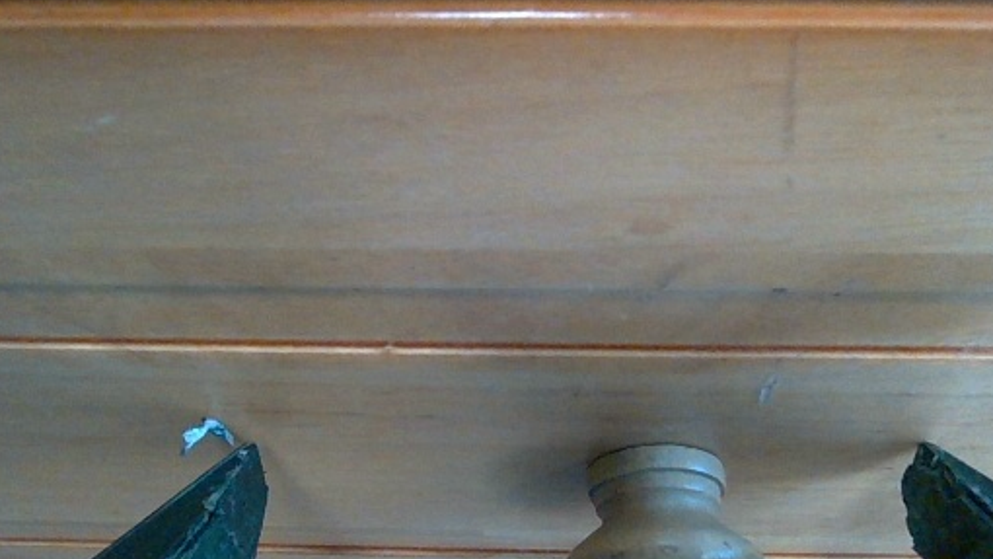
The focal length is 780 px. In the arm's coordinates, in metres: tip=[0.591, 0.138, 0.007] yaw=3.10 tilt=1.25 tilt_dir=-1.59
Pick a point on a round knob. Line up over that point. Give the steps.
Round knob: at (662, 536)
Spot straight below the gripper: (571, 463)
Error right in the picture ~ 0.010 m
Error up in the picture ~ -0.011 m
Picture right, in the arm's axes = (cos(yaw), sin(yaw)) = (cos(3.10), sin(3.10)) = (-0.999, 0.042)
Picture up, in the arm's axes = (-sin(yaw), cos(yaw)) = (-0.042, -0.999)
Move = error right * picture right + error up * picture up = 0.010 * (-0.999, 0.042) + (-0.011) * (-0.042, -0.999) = (-0.010, 0.011) m
Goal = tip + move = (0.591, 0.138) + (-0.010, 0.011) = (0.581, 0.149) m
Length of the move = sqrt((-0.010)**2 + 0.011**2) = 0.015 m
Lined up before the move (within 0.02 m)? 0.015 < 0.02, so yes
